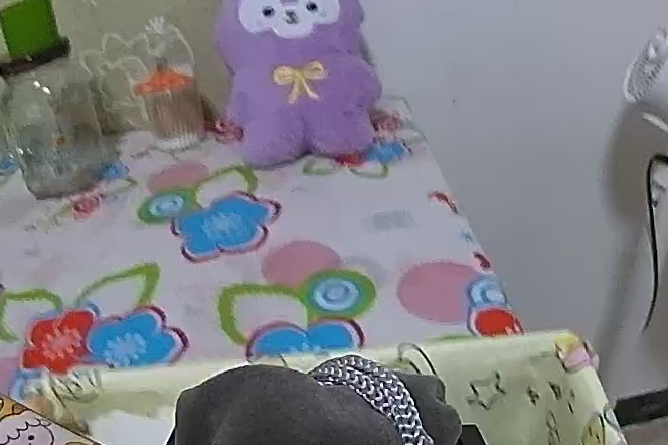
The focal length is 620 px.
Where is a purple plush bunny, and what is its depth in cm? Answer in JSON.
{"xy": [305, 88], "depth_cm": 51.5}
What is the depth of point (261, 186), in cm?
51.6
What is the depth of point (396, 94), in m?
0.67
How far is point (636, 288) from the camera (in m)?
0.88
